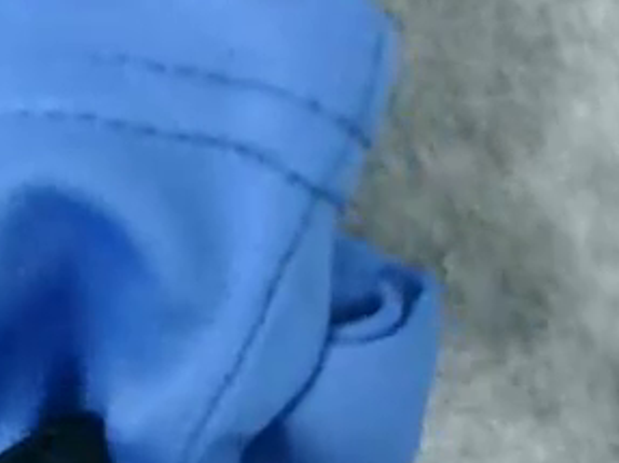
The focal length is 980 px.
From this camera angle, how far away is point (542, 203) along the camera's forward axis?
13.1 cm

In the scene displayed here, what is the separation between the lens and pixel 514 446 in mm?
135

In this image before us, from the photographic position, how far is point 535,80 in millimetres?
129

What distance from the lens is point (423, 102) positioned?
13.1 centimetres

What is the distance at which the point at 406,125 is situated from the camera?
0.131 meters

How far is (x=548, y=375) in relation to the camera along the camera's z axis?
0.441 feet

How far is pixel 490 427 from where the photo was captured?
0.443 ft

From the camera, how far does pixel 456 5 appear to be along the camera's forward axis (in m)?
0.129

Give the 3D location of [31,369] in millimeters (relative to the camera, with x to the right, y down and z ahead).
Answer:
(-35, 17, 120)

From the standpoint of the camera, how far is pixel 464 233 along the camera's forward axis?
0.435 ft
